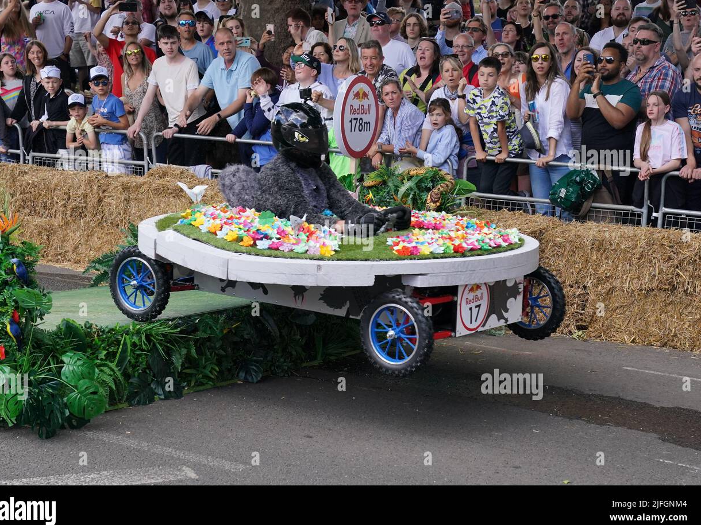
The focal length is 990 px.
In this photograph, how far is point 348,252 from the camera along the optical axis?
6.63 m

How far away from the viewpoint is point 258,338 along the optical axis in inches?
316

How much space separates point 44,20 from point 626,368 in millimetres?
11648

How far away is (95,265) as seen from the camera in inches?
375

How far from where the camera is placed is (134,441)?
658cm

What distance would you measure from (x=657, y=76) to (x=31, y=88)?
348 inches

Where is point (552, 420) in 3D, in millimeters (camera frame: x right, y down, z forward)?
(1452, 1140, 7125)

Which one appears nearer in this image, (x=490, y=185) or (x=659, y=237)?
(x=659, y=237)

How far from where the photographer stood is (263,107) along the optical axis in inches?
467

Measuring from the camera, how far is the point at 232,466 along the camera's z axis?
6154 millimetres

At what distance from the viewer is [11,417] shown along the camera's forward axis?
21.6 feet

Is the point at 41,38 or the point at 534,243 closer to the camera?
the point at 534,243

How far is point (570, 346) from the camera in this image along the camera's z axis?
9.24 m

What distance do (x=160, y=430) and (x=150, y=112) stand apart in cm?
734

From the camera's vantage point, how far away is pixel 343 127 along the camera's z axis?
7.74 m

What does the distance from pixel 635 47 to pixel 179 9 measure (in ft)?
25.1

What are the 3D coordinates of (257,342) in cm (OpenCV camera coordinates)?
(-75, 65, 802)

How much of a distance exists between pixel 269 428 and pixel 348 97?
2.64 metres

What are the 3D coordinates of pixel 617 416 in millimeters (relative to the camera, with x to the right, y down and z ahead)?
(1951, 1130, 7250)

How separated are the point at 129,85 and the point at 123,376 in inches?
289
